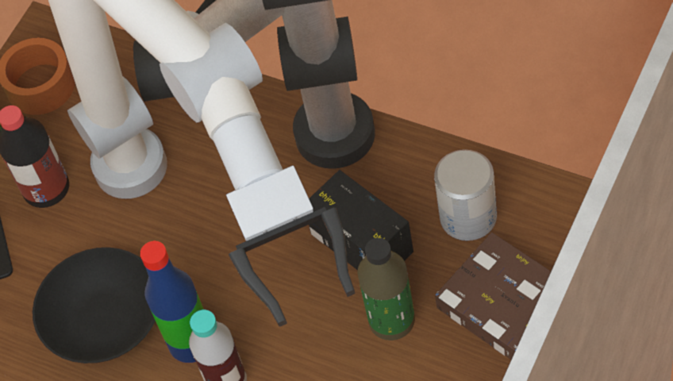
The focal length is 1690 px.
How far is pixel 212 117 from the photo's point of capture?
1788 millimetres

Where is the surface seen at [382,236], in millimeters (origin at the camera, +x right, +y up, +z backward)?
(58, -57, -2115)

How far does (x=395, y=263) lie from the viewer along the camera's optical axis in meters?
2.01

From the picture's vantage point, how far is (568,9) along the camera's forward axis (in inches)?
133.37

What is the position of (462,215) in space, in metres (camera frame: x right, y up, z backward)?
(0.159, -0.032, -2.130)

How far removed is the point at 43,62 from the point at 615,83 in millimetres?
1290

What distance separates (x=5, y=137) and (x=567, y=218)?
2.404 feet

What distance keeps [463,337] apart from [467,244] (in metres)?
0.13

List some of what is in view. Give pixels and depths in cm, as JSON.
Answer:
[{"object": "bottle", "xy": [171, 300], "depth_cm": 201.5}, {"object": "box", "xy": [359, 219], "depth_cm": 213.2}]

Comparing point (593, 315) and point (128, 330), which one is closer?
point (593, 315)

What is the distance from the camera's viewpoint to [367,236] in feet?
6.94

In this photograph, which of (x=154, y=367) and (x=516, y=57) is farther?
(x=516, y=57)

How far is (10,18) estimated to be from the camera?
3.55m

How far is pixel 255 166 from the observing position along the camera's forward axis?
1760mm

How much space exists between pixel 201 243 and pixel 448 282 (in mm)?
343

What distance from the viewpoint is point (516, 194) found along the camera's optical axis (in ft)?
7.27

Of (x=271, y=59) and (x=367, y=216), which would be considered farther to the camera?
(x=271, y=59)

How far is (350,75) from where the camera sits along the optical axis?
211.4cm
